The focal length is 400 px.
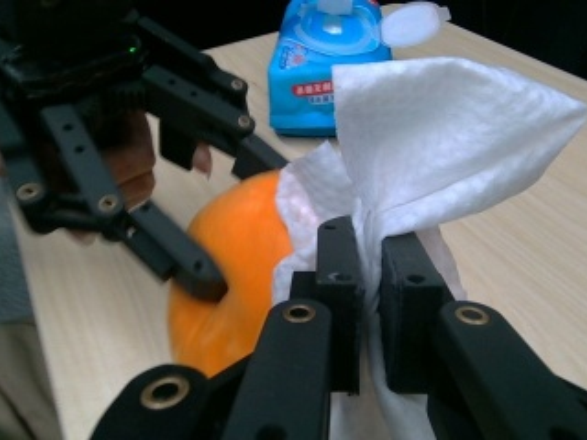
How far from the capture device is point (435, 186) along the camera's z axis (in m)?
0.091

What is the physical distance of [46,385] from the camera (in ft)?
1.071

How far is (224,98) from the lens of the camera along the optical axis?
185mm

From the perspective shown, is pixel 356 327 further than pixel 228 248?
No

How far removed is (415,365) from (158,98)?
0.151 meters

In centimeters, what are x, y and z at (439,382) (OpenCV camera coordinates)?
(2.6, 2.9, 6.9)

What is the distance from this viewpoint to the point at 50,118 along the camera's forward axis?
0.145 metres

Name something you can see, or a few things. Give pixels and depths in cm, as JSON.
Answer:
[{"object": "toy", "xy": [237, 248], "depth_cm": 11.3}, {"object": "crumpled white wipe", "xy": [446, 129], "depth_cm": 8.9}]

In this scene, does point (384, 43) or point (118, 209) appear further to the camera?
point (384, 43)

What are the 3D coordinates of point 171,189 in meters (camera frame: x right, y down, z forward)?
(-0.103, -0.026, 0.348)

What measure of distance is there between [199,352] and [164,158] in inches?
4.95

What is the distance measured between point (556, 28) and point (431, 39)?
1.050 meters

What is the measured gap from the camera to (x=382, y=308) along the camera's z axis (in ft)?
0.283

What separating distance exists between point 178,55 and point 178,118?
0.093 feet

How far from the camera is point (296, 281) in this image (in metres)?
0.085

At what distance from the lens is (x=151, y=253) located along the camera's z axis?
13.6cm

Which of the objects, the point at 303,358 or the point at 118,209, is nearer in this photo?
the point at 303,358

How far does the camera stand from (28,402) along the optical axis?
31.8 cm
